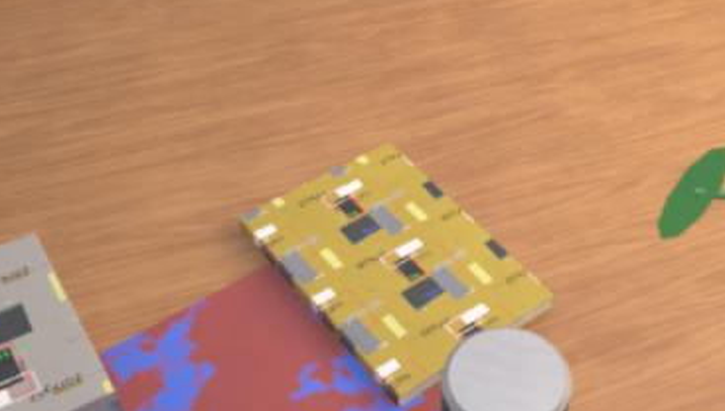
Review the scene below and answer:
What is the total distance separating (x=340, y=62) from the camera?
0.911 metres

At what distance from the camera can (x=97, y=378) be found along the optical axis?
1.908 ft

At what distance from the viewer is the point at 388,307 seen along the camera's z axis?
69.5 centimetres

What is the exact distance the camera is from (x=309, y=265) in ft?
2.380

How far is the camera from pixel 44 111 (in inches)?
34.62

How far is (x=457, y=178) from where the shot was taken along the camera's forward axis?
802 millimetres

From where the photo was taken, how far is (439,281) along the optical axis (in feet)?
2.323

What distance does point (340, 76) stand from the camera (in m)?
0.898
